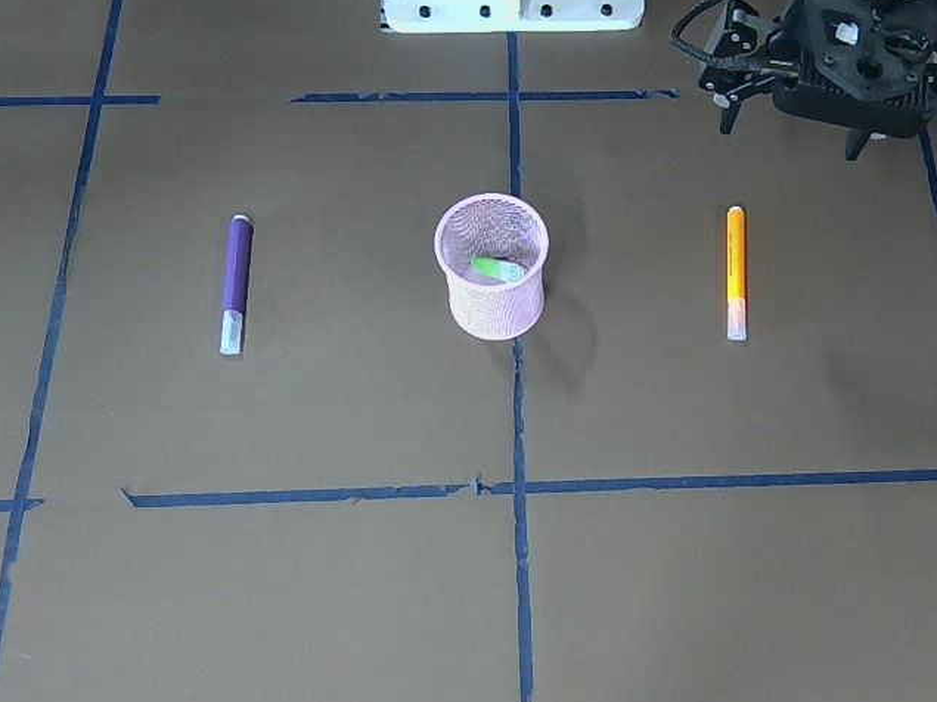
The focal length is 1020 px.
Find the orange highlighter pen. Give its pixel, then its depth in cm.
(737, 219), 94.1 cm
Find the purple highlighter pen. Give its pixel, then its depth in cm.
(238, 275), 89.2 cm
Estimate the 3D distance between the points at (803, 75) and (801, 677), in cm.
46.2
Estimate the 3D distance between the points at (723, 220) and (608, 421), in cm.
22.8
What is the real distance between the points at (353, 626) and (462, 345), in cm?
25.0
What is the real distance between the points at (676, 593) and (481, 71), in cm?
54.1
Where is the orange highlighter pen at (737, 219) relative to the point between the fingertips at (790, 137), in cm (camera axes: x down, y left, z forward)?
2.6, 0.6, 21.9
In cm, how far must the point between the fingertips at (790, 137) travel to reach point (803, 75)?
18.0
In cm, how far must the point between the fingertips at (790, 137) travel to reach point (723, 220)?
22.5
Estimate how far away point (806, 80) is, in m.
0.546
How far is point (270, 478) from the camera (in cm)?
82.6
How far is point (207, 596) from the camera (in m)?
0.786
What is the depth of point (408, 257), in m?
0.918
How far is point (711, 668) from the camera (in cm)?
78.2
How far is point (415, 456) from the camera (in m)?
0.839
